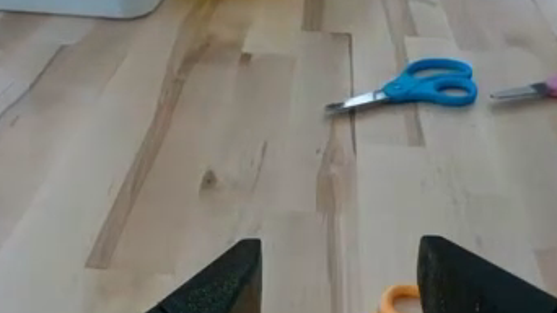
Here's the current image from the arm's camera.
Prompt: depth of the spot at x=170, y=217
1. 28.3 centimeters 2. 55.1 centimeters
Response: 1

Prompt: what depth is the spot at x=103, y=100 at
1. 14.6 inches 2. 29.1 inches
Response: 1

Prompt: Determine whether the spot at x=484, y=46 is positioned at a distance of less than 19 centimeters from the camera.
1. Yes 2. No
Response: 2

